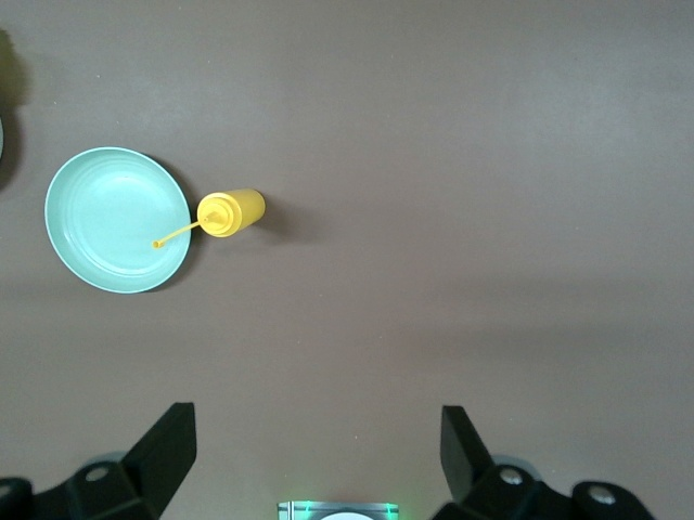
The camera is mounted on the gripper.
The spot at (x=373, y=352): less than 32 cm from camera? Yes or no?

No.

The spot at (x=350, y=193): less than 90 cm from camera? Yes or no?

Yes.

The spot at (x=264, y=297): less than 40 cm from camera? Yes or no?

No.

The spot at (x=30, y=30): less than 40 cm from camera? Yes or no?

No.

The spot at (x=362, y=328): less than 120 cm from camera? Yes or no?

Yes.

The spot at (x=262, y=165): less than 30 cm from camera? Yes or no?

No.

